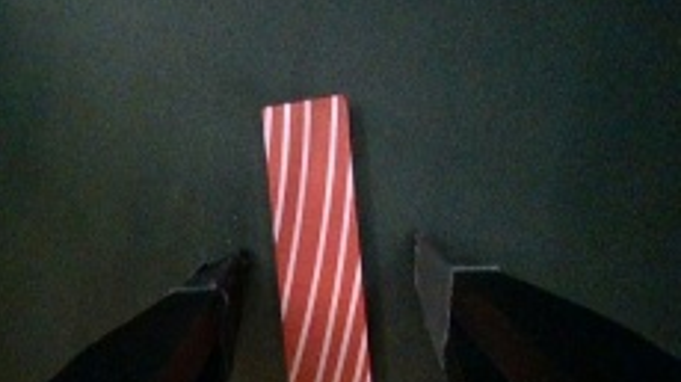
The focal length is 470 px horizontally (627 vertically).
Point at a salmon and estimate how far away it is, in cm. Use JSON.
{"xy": [318, 265], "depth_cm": 14.4}
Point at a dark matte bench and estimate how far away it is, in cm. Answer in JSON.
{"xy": [102, 13], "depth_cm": 16.1}
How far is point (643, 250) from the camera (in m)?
0.152
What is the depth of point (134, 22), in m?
0.160
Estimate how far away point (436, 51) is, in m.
0.153
